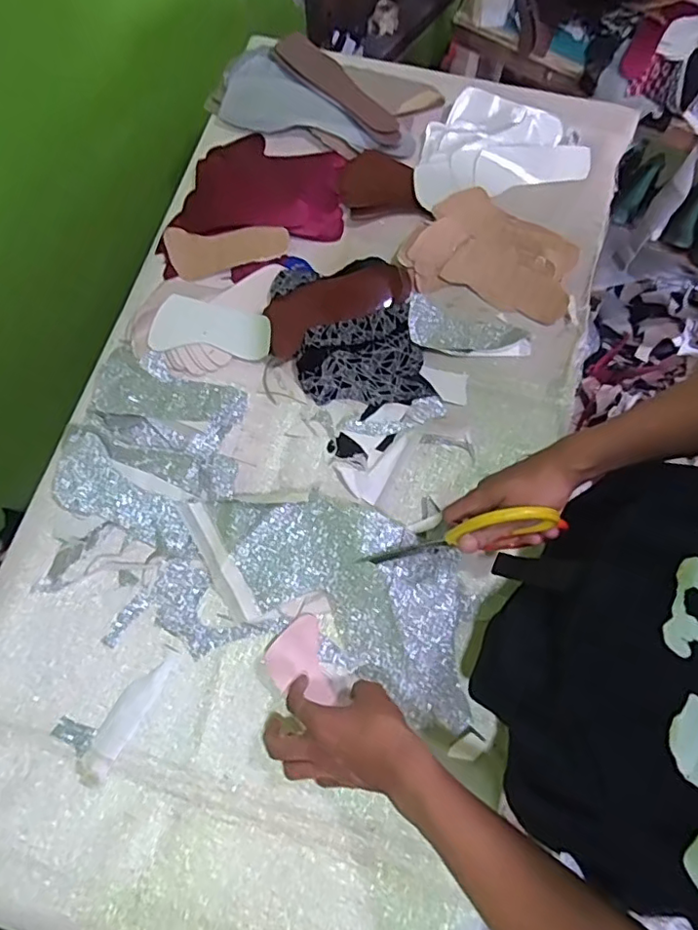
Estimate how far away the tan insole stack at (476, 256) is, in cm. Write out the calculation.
Edge pixels: (396, 256), (570, 302)
Real span ≈ 24.0 cm
Span in the image = √((570 - 396)² + (302 - 256)²) = 180 px
Focal length ≈ 560 px
Distance = focal length × real span / span in the image = 560 × 24.0 / 180 = 74.7 cm
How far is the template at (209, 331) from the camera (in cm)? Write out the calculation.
Edge pixels: (151, 322), (271, 335)
Real span ≈ 15.4 cm
Span in the image = √((271 - 151)² + (335 - 322)²) = 121 px
Distance = focal length × real span / span in the image = 560 × 15.4 / 121 = 71.3 cm
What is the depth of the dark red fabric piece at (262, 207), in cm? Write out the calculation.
Edge pixels: (165, 227), (344, 227)
Real span ≈ 25.3 cm
Span in the image = 344 - 165 = 179 px
Distance = focal length × real span / span in the image = 560 × 25.3 / 179 = 79.2 cm
